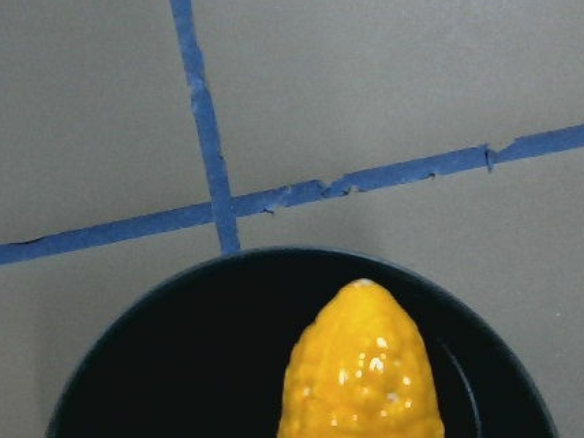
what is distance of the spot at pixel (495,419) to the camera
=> Approximately 26.5 centimetres.
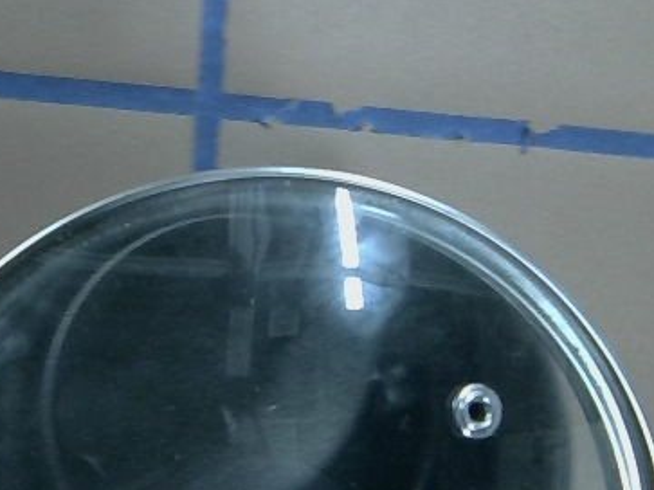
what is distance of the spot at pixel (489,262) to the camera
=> Approximately 24.1 centimetres.
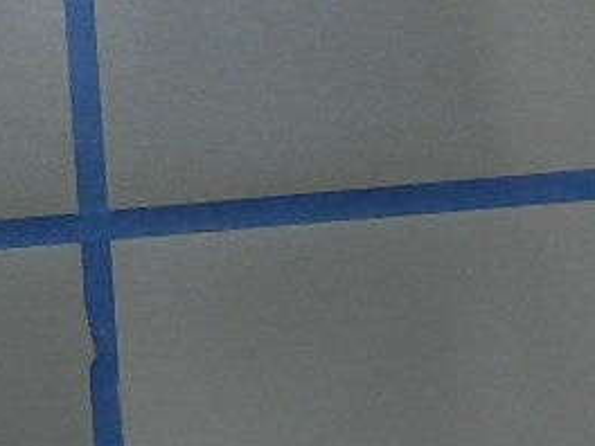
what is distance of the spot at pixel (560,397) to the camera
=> Approximately 34.9 centimetres.
